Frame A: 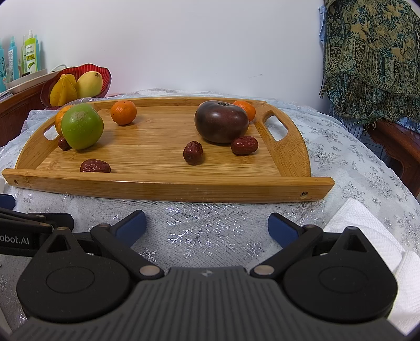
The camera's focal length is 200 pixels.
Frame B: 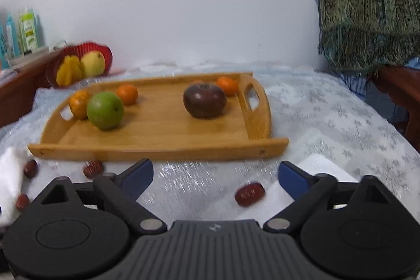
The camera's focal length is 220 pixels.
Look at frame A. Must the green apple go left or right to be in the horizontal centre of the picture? right
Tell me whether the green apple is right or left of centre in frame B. left
